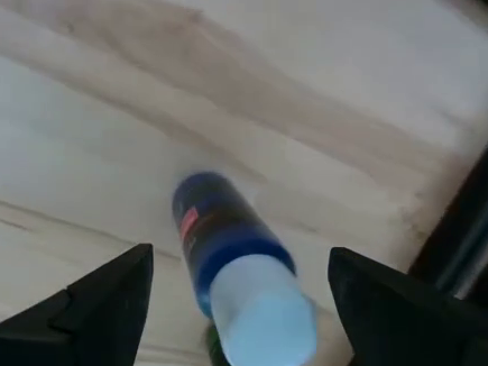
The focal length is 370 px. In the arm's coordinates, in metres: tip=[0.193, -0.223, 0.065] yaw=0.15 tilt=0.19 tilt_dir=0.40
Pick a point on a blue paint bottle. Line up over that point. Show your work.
Blue paint bottle: at (237, 270)
Spot straight below the gripper: (245, 261)
Gap right in the picture ~ -0.004 m
Gap up in the picture ~ 0.001 m
Picture right, in the arm's axes = (cos(yaw), sin(yaw)) = (cos(0.15), sin(0.15)) = (0.989, 0.149)
Picture up, in the arm's axes = (-sin(yaw), cos(yaw)) = (-0.149, 0.989)
Move = gap right * picture right + gap up * picture up = -0.004 * (0.989, 0.149) + 0.001 * (-0.149, 0.989) = (-0.004, 0.000) m
New position = tip + move = (0.193, -0.223) + (-0.004, 0.000) = (0.189, -0.223) m
Distance to move = sqrt((-0.004)**2 + 0.000**2) = 0.004 m
Lined up to begin with (within 0.02 m)? 0.004 < 0.02, so yes
